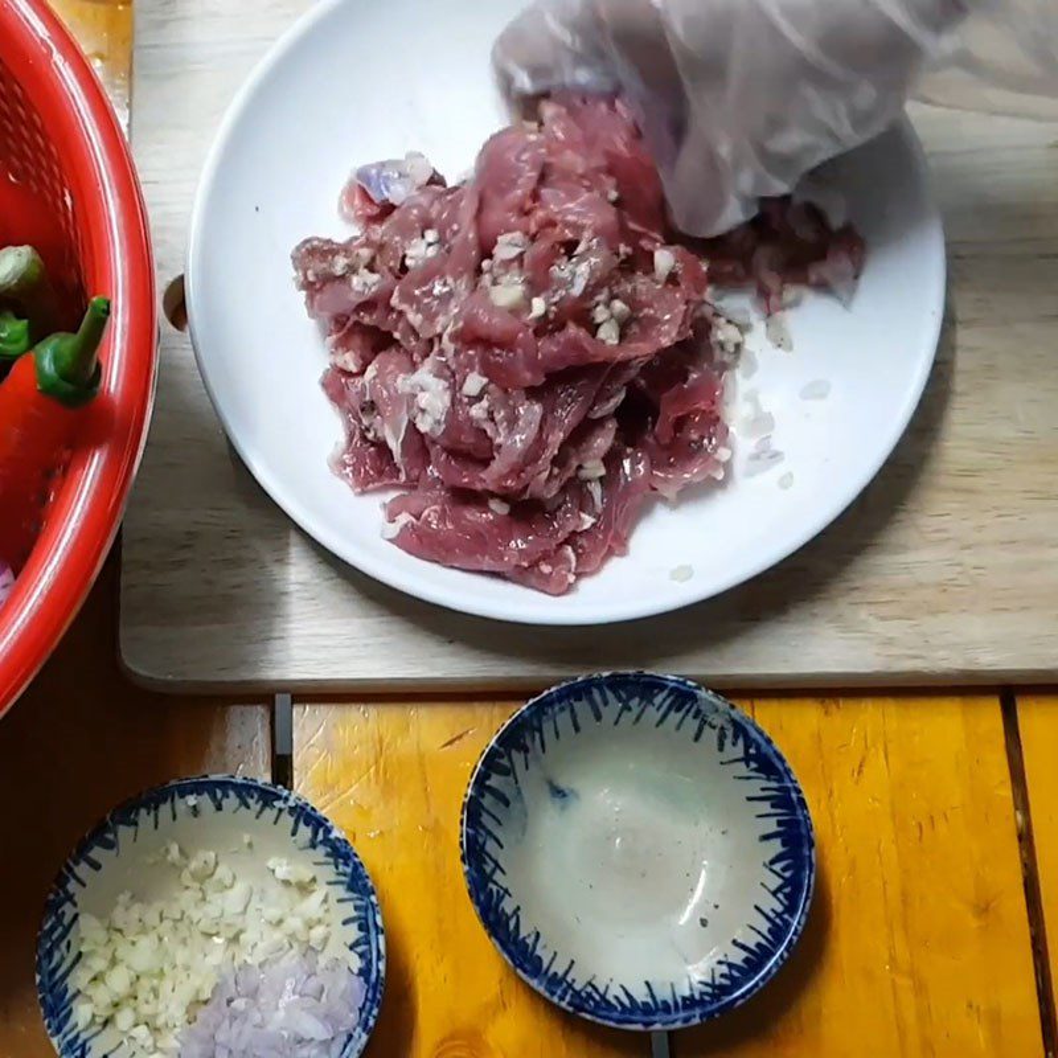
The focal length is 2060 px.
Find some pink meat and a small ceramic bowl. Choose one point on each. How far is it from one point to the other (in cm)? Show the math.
Pink meat: at (540, 343), depth ≈ 54.5 cm
Small ceramic bowl: at (639, 851), depth ≈ 57.7 cm
Offset in the image plane ≈ 14.2 cm
Depth offset = 57.7 − 54.5 = 3.2 cm
Distance = √(offset in the image plane² + depth offset²) = √(14.2² + 3.2²) = 14.6 cm
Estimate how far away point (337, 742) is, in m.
0.574
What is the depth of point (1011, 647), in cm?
57.4
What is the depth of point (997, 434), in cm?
58.6
